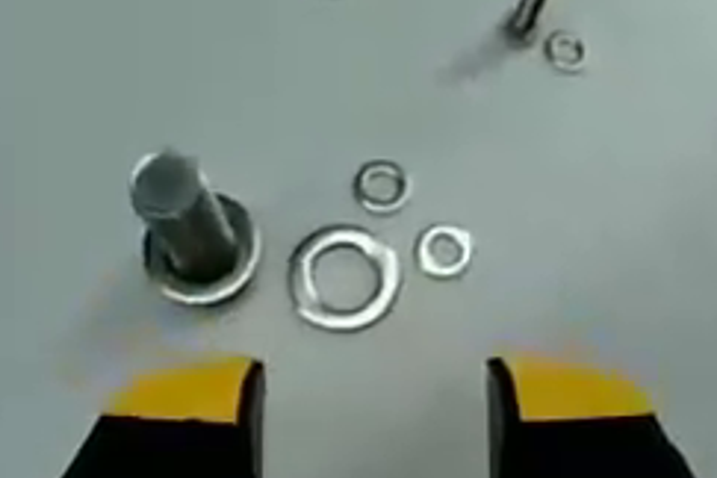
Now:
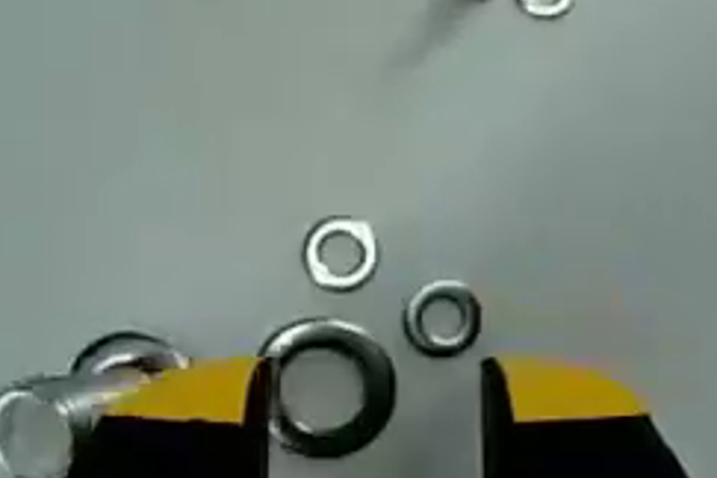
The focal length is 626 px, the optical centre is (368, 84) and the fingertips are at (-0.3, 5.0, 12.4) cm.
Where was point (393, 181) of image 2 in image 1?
[430, 154]
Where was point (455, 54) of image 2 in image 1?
[493, 84]
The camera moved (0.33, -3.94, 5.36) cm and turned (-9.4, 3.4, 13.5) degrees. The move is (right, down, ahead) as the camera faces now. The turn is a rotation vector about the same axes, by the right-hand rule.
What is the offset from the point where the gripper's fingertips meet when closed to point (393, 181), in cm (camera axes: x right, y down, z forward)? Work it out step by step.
In image 1: (430, 154)
Lens distortion: small
Without the rotation = (430, 154) rotated by (9.4, -3.4, -13.5) degrees = (395, 40)
Parallax in y = 40 − 181 = -141 px
Pixels from centre = 40 − 84 = -44 px
Depth = (focal length × move down − pixels from centre × move ahead) / parallax = (626 × (-3.94) − (-44) × 5.36) / (-141) = (-2466.44 − (-235.84)) / (-141) = -2230.6 / (-141) = 15.8 cm
Right of the camera = (x − centre x) × depth / focal length = (393 − 368) × 15.8 / 626 = 0.6 cm
Down from the camera = (y − centre y) × depth / focal length = (181 − 84) × 15.8 / 626 = 2.4 cm
From the fingertips = (right, down, depth) − fingertips = (0.6, 2.4, 15.8) − (-0.3, 5.0, 12.4) = (0.9, -2.6, 3.4) cm
Would closing now pinch that exact spot? no
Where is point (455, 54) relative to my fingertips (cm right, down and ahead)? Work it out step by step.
In image 1: (493, 84)
Lens distortion: small
Without the rotation = (493, 84) rotated by (9.4, -3.4, -13.5) degrees = (441, -43)
Parallax in y = -43 − 54 = -97 px
Pixels from centre = -43 − 84 = -127 px
Depth = (focal length × move down − pixels from centre × move ahead) / parallax = (626 × (-3.94) − (-127) × 5.36) / (-97) = (-2466.44 − (-680.72)) / (-97) = -1785.72 / (-97) = 18.4 cm
Right of the camera = (x − centre x) × depth / focal length = (455 − 368) × 18.4 / 626 = 2.6 cm
Down from the camera = (y − centre y) × depth / focal length = (54 − 84) × 18.4 / 626 = -0.9 cm
From the fingertips = (right, down, depth) − fingertips = (2.6, -0.9, 18.4) − (-0.3, 5.0, 12.4) = (2.9, -5.9, 6.0) cm
Would closing now pinch that exact spot? no
